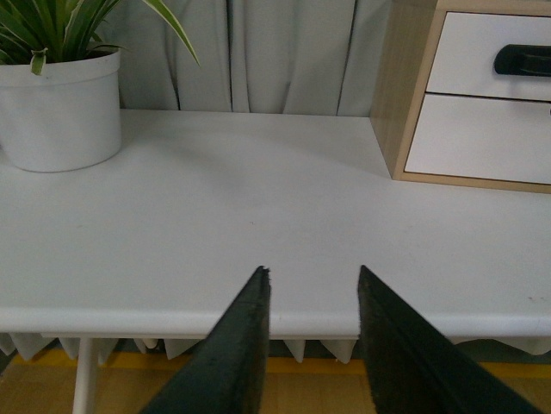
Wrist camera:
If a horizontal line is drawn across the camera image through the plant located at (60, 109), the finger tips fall below it.
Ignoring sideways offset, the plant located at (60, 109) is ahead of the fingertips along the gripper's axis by 32.0 centimetres.
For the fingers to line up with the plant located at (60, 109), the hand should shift 25.7 centimetres left.
